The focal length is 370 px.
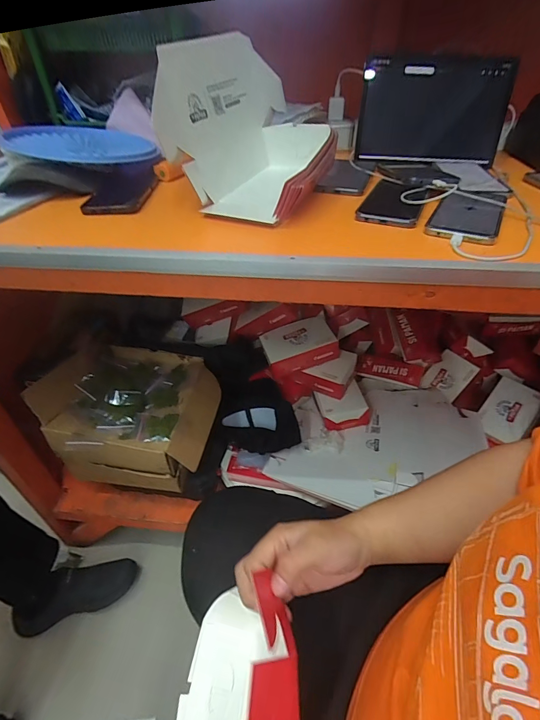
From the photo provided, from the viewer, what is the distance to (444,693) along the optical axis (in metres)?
0.196

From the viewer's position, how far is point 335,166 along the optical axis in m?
0.621

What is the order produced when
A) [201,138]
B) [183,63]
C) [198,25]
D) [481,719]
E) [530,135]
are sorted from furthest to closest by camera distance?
[530,135] → [198,25] → [201,138] → [183,63] → [481,719]

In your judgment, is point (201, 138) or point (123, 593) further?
point (123, 593)

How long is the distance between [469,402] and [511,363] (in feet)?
0.544

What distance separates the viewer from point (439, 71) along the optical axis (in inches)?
23.87

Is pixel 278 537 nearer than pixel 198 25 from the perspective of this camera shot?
Yes

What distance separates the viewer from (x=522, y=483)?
304 millimetres

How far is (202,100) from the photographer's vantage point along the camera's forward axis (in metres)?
0.489

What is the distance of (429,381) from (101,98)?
1.088 meters

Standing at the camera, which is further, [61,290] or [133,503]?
[133,503]

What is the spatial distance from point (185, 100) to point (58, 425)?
597mm

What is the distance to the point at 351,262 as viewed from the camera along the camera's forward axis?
1.249 feet

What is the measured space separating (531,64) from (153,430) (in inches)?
35.95

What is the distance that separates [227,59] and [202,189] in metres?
0.180

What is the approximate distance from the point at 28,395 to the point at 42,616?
1.672 ft

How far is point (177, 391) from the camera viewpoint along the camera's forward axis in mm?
787

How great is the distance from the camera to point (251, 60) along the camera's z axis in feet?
1.713

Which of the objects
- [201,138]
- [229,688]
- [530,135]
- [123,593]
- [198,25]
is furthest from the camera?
[123,593]

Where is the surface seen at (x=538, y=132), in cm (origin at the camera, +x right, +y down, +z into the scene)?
(54.9, -46.6, 74.6)

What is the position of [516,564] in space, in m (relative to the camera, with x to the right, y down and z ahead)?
(0.127, 0.105, 0.188)

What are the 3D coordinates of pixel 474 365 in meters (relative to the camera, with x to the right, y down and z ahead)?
(0.583, 0.015, 1.043)

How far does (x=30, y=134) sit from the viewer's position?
0.641 meters
